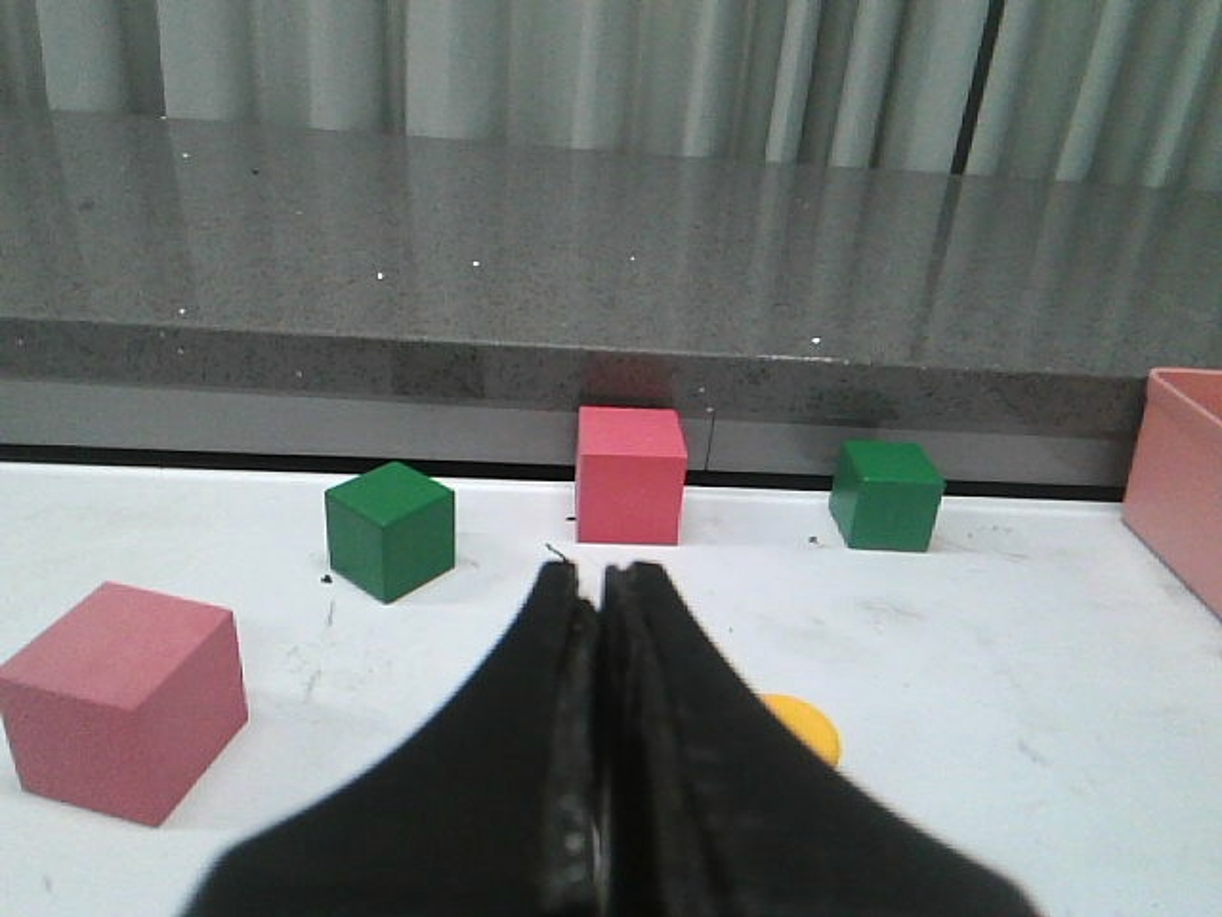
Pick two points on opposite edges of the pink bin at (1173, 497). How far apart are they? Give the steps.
Actual span ≈ 12.0 cm
Edges: (1172, 369), (1172, 570)
Span in the image = 570 - 369 = 201 px
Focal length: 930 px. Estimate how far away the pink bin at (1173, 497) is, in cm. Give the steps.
Distance from the camera = focal length · actual span / span in the image = 930 · 12.0 / 201 = 55.5 cm
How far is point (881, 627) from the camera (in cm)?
49.2
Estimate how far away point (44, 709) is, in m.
0.337
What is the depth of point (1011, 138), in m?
1.173
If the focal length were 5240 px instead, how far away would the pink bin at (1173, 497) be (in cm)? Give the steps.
Distance from the camera = focal length · actual span / span in the image = 5240 · 12.0 / 201 = 312.8 cm
